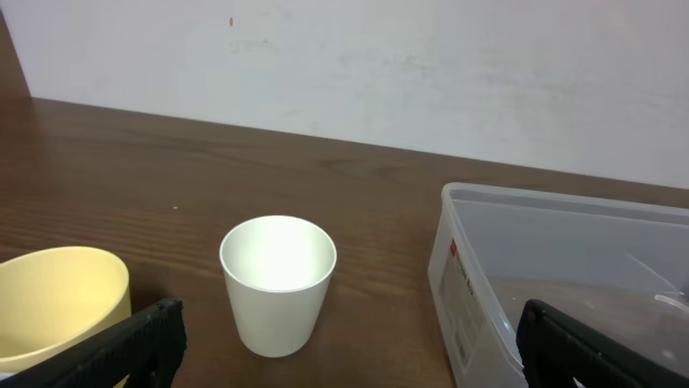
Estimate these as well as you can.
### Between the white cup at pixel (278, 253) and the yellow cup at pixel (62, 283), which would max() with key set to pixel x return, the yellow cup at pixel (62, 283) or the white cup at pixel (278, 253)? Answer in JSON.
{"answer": "the white cup"}

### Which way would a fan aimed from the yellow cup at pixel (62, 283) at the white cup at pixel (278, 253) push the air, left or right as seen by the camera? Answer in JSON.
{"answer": "right"}

